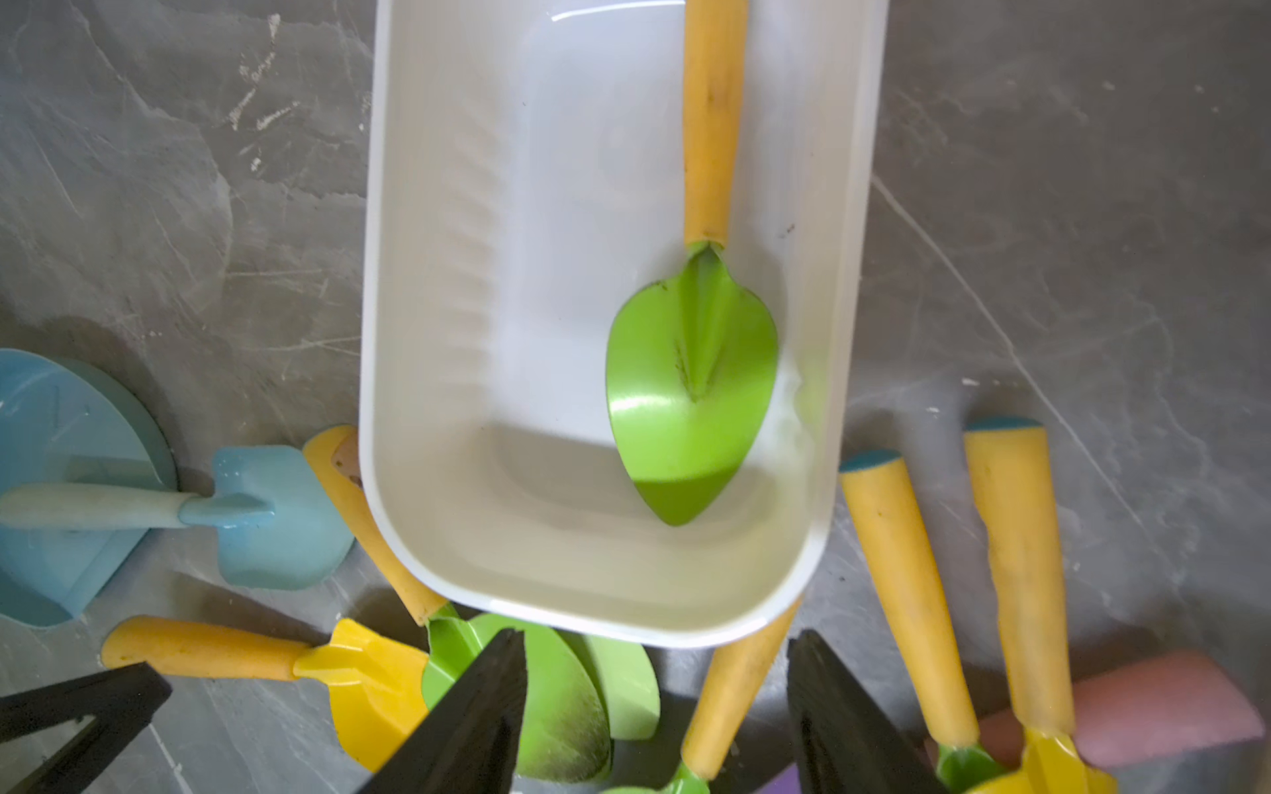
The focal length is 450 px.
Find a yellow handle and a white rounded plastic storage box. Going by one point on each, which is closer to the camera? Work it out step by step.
Yellow handle: pixel (889, 527), depth ≈ 17.1 cm
White rounded plastic storage box: pixel (527, 188), depth ≈ 21.2 cm
Comparison: 17.1 < 21.2
Closer: yellow handle
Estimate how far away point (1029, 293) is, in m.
0.18
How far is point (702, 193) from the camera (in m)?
0.17
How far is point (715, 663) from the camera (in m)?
0.19
